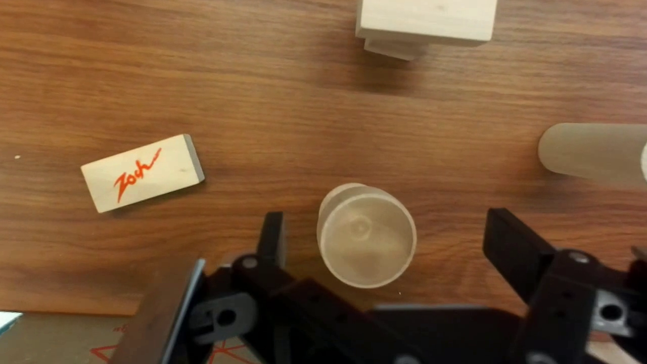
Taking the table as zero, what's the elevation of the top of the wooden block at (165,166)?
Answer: 1.5 centimeters
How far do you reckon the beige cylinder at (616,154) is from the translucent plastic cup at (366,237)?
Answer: 13.0 centimeters
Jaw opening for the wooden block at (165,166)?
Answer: 2.9 centimeters
